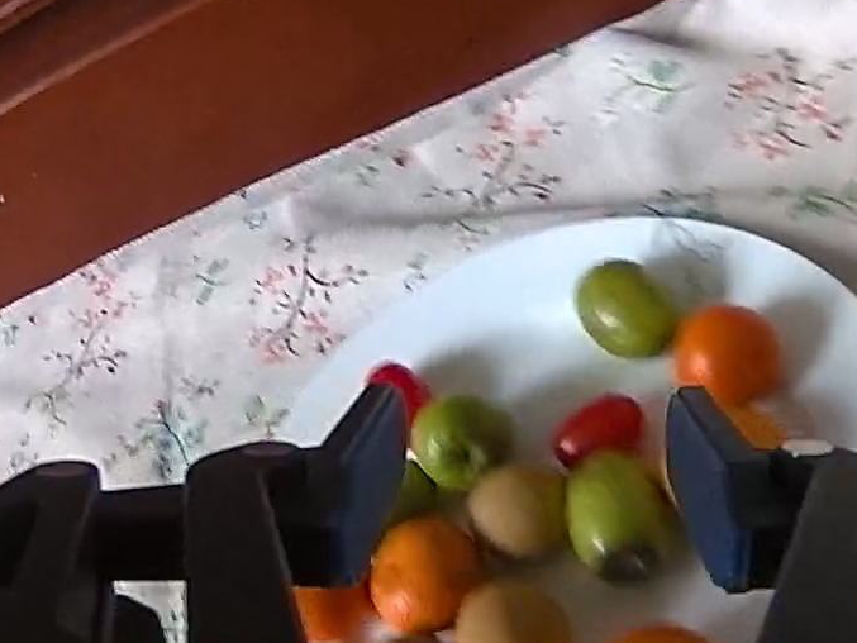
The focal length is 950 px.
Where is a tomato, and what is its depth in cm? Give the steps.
Position in the image: (599, 425)
Edge pixels: (551, 439), (644, 420)
Size in the image = sqrt((644 - 551)^2 + (439 - 420)^2) = 95 px
True size ≈ 2.7 cm
Distance = focal length * true size / size in the image = 950 * 2.7 / 95 = 27.0 cm
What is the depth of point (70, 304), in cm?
41.5
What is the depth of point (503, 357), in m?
0.305
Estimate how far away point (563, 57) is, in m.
0.395
